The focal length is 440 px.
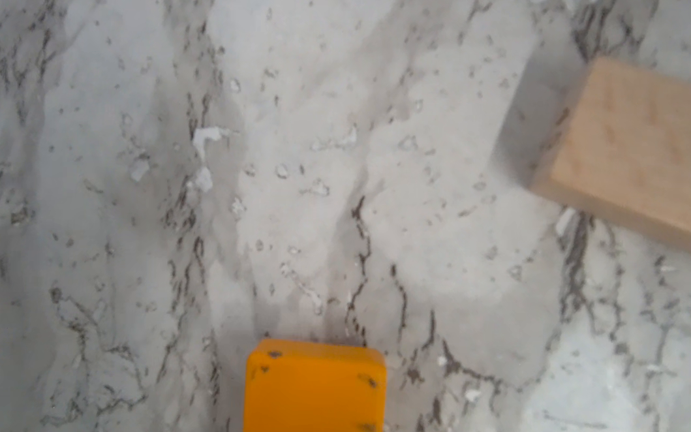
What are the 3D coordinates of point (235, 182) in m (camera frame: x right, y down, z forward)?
(-0.029, -0.008, 0.114)

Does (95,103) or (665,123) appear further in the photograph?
(95,103)

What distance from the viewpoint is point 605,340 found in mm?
104

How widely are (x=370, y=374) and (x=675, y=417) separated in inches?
2.84

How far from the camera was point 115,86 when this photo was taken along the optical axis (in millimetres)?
119

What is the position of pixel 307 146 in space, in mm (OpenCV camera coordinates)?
(-10, -16, 113)

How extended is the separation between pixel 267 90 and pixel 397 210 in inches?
1.76

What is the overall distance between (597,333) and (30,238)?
0.147m

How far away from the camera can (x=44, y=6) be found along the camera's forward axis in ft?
0.402

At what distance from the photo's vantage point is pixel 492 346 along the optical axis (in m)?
0.106

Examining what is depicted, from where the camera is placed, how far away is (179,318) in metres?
0.111

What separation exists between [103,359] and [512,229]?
0.110 m

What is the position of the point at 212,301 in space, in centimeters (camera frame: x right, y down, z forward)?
(-3.5, 2.1, 11.1)

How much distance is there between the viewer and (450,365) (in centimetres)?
10.6

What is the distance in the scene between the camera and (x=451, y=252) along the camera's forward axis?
0.355ft

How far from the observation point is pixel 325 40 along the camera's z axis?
0.379 ft

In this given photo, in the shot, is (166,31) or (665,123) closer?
(665,123)

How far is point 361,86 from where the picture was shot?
0.114 meters

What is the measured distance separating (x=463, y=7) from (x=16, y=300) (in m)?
0.140
